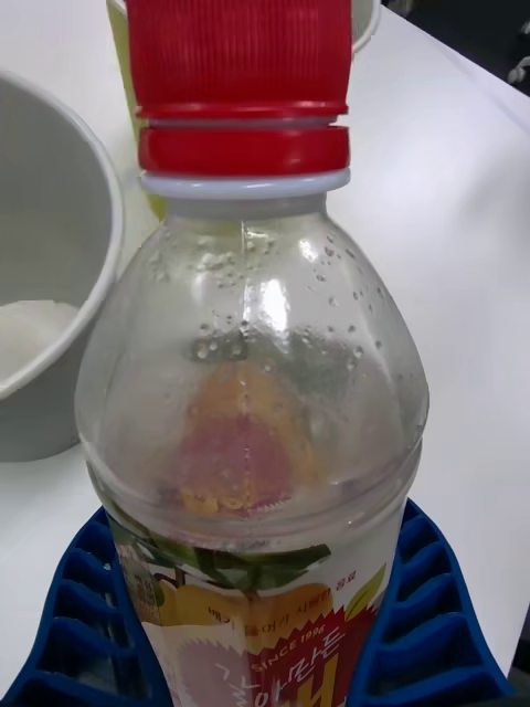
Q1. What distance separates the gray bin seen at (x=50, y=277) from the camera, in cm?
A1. 37.4 cm.

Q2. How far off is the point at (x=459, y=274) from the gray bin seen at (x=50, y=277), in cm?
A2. 45.4 cm

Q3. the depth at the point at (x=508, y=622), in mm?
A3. Roughly 394 mm.

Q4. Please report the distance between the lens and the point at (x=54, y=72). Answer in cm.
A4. Roughly 51.6 cm.

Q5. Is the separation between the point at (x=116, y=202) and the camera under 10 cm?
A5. no

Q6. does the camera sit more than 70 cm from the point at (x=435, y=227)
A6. no

